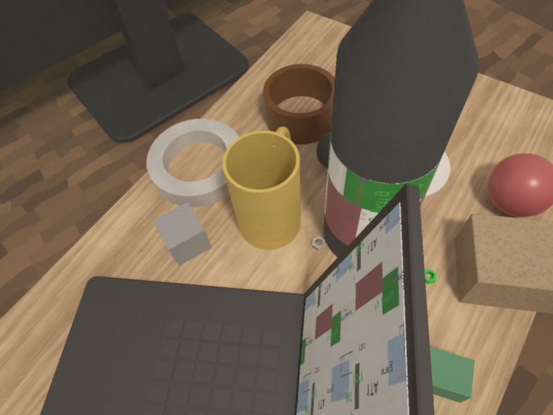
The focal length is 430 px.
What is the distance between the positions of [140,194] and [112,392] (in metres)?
0.22

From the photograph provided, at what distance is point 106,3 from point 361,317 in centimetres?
45.5

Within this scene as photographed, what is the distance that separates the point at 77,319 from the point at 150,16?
353mm

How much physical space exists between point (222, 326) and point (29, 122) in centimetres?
40.5

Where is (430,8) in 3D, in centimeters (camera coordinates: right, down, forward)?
(8.0, -10.3, 22.5)

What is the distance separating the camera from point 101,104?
58.3cm

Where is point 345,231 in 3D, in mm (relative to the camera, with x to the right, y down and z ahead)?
(64, 22, 402)

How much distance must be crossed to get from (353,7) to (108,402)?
630 millimetres

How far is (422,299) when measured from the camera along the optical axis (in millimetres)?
217

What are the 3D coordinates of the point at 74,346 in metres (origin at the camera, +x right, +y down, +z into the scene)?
(-0.192, 0.132, 0.414)

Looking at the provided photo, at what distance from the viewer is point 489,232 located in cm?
40.3

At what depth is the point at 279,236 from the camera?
44.7 cm

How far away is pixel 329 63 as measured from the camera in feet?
2.01

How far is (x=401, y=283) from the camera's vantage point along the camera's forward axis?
9.09 inches

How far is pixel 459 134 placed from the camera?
535 mm

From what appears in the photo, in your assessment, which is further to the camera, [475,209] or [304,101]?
[304,101]

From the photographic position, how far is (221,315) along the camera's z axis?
16.58 inches

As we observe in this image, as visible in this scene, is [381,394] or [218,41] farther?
[218,41]

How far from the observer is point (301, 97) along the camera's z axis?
1.913ft

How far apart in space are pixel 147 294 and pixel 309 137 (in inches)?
10.21

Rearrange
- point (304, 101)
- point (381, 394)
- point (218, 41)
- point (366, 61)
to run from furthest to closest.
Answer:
1. point (218, 41)
2. point (304, 101)
3. point (366, 61)
4. point (381, 394)

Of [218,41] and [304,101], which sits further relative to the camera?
[218,41]

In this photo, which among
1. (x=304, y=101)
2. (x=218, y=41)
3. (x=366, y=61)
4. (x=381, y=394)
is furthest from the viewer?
(x=218, y=41)
